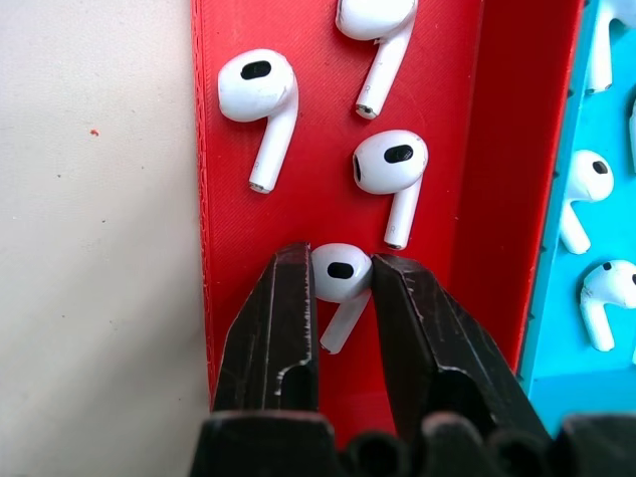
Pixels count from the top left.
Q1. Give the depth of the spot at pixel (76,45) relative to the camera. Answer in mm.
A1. I'd say 88 millimeters.

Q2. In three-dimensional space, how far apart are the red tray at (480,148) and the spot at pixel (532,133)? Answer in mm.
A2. Looks like 16 millimeters.

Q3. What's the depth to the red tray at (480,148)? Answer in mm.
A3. 101 millimeters, roughly.

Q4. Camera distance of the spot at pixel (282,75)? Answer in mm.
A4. Depth: 82 millimeters.

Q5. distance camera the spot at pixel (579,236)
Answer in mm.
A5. It's about 117 millimeters away.

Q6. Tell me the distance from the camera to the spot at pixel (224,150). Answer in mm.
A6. 97 millimeters.

